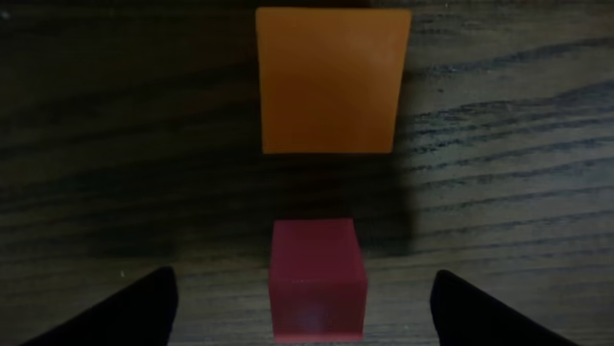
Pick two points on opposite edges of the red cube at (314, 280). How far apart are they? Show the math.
True size ≈ 2.5 cm
Edge pixels: (268, 281), (367, 279)
Size in pixels = √((367 - 268)² + (281 - 279)²) = 99 px
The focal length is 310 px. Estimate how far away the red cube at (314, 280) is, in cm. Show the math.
Distance from the camera = focal length · true size / size in pixels = 310 · 2.5 / 99 = 7.8 cm
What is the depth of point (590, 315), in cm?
12.5
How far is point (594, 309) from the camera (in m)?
0.123
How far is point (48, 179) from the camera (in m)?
0.092
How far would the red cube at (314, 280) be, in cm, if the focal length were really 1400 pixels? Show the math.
Distance from the camera = focal length · true size / size in pixels = 1400 · 2.5 / 99 = 35.4 cm
